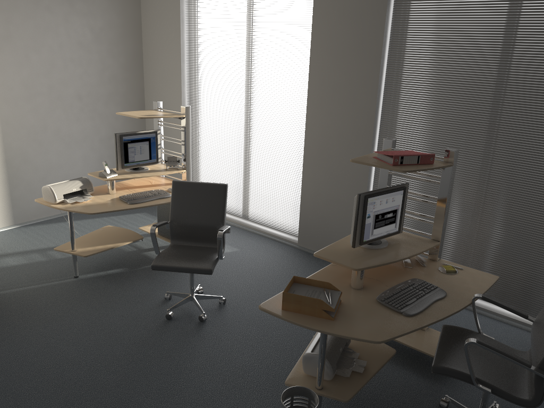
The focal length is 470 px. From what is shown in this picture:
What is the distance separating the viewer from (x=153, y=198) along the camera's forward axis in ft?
15.0

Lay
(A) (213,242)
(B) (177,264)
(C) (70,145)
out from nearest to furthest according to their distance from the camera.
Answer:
(B) (177,264) → (A) (213,242) → (C) (70,145)

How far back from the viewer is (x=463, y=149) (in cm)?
409

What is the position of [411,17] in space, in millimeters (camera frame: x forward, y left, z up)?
(4129, -1222, 1632)

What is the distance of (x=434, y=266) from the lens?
339cm

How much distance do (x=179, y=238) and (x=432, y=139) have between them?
2.42 metres

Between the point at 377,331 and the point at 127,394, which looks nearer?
the point at 377,331

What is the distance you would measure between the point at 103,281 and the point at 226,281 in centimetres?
117

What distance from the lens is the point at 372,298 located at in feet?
9.54

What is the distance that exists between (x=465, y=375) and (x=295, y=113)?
10.9 ft

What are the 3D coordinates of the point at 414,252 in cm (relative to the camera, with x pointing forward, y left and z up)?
(323, -97, -33)

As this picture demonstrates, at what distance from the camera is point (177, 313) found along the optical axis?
401 centimetres

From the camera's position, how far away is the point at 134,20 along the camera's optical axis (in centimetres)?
626

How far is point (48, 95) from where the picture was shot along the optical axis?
18.5 feet

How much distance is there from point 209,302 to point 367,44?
276 centimetres

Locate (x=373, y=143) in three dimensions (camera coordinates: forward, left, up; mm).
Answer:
(4578, -983, 586)

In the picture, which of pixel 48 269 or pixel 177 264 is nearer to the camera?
pixel 177 264

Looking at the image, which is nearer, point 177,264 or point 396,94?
point 177,264

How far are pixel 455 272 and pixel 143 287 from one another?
2.74 metres

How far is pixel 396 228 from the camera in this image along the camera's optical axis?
11.0 ft

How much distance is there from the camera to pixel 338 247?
128 inches

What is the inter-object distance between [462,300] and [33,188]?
5.03 metres

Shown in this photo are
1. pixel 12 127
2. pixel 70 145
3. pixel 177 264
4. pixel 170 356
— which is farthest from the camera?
pixel 70 145
